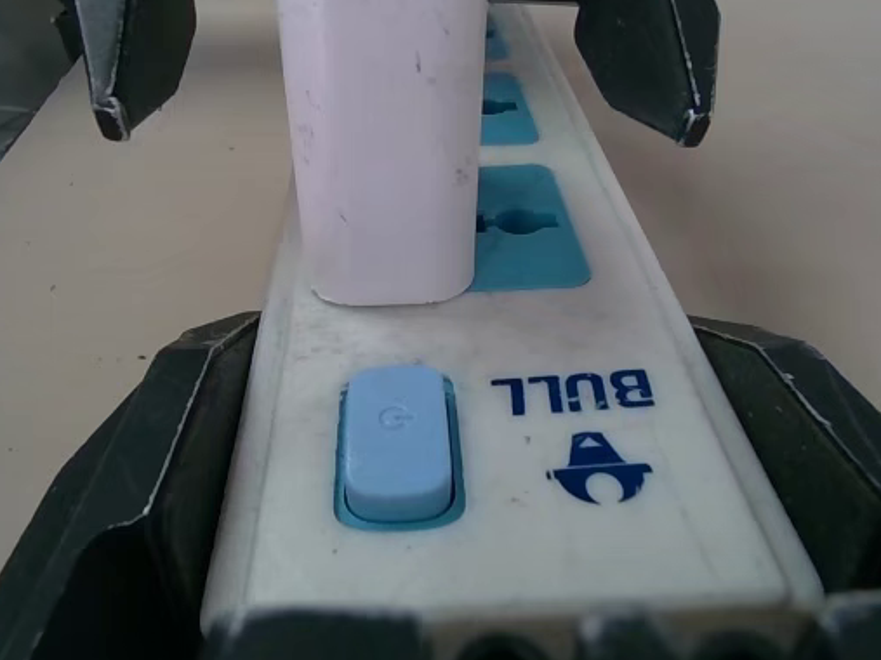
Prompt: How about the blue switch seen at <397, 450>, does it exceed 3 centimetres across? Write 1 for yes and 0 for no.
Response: 0

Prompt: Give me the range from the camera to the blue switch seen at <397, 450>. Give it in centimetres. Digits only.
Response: 6.9

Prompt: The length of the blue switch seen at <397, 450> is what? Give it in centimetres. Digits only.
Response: 1.7

